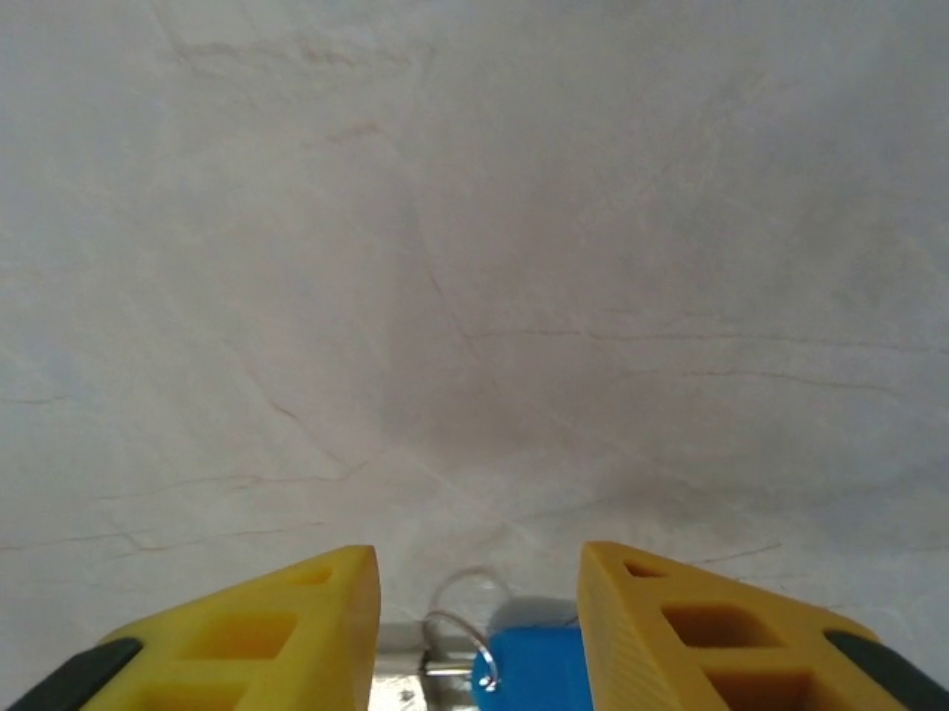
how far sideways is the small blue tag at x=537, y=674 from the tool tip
right by 1.1 centimeters
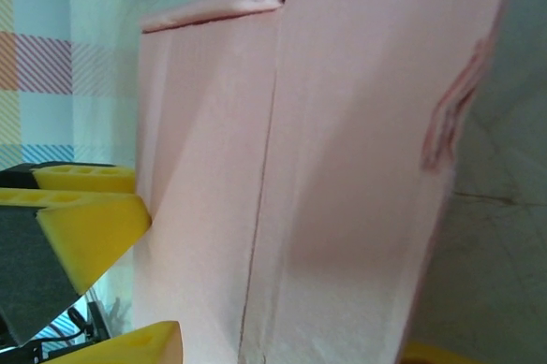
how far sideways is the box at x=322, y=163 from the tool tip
right by 1.3 centimeters
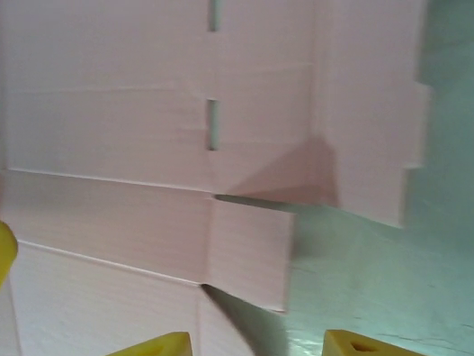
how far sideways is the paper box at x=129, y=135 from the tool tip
left by 5.8 centimeters
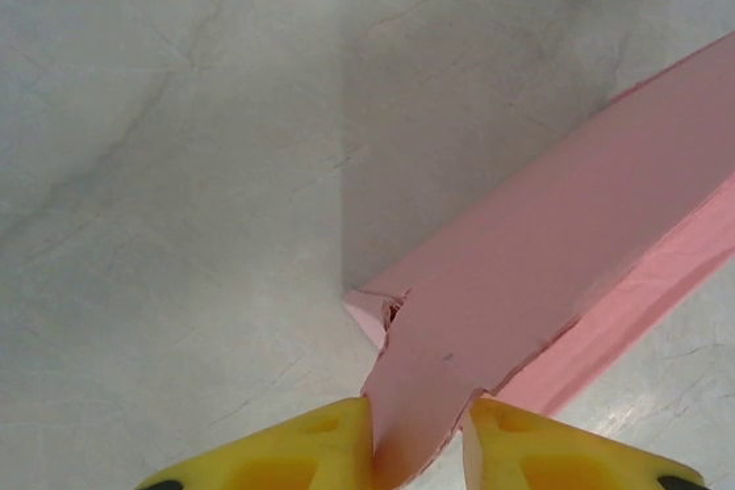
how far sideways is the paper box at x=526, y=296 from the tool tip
right by 1.9 centimeters
